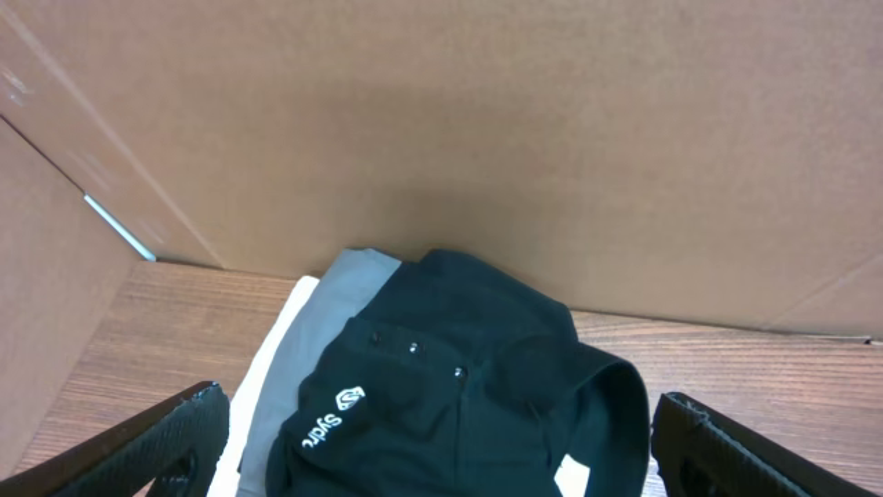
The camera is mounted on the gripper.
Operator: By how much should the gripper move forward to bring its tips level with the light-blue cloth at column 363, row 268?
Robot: about 32.0 centimeters
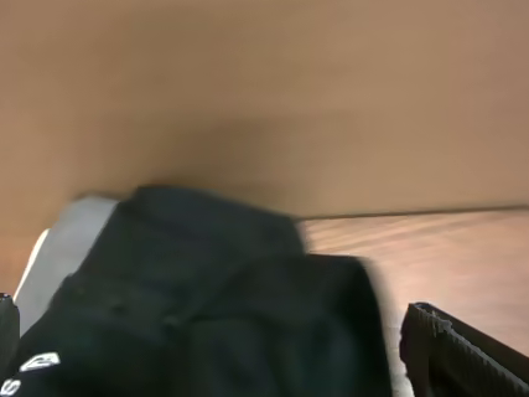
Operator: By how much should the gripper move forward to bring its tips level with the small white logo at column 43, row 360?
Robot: about 12.1 centimeters
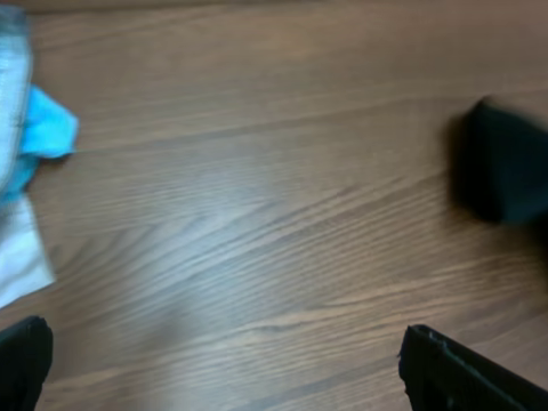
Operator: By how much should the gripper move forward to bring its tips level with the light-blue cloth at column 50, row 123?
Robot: about 25.6 centimeters
